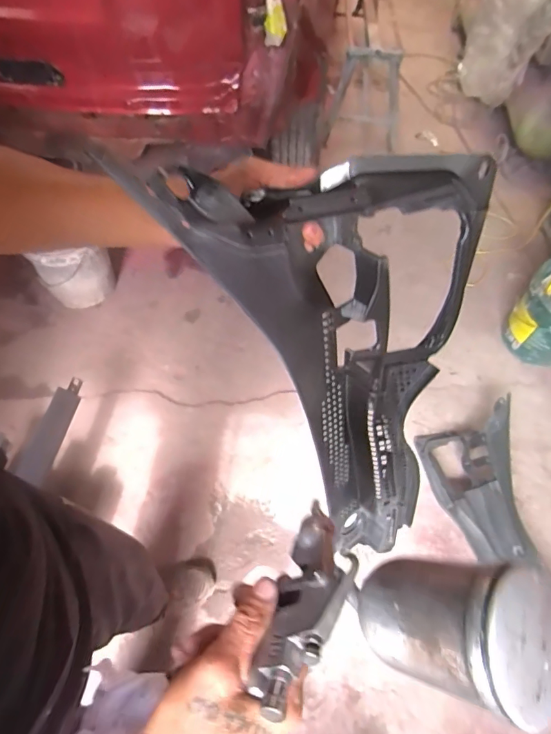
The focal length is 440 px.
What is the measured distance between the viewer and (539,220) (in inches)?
77.61

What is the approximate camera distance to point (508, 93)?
7.364ft

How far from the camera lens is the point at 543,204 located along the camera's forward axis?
2.14 meters

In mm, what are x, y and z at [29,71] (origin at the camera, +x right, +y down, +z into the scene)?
(-723, -867, 1290)

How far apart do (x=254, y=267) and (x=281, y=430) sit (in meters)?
1.12

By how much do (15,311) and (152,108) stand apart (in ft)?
2.90

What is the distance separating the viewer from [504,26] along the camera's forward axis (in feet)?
6.95

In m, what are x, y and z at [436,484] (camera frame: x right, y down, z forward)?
(0.495, 0.362, 1.350)

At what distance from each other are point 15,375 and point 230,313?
786mm

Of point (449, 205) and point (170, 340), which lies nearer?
point (449, 205)

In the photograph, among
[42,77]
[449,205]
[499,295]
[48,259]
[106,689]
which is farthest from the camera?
[499,295]

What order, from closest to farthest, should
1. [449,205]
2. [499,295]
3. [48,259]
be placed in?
[449,205], [48,259], [499,295]

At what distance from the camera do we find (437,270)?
1975 millimetres

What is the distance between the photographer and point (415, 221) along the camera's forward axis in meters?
2.00

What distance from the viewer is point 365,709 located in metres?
1.06

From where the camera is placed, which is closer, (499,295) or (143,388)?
(143,388)

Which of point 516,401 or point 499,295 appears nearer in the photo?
point 516,401

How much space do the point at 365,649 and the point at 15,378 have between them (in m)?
1.35

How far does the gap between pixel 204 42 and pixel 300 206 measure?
1437mm

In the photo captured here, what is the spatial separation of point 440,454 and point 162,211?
131.0 cm

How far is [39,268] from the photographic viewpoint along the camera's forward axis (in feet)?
5.16

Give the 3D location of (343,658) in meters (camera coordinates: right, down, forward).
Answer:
(0.174, 0.748, 1.126)

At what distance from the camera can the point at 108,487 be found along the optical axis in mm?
1306
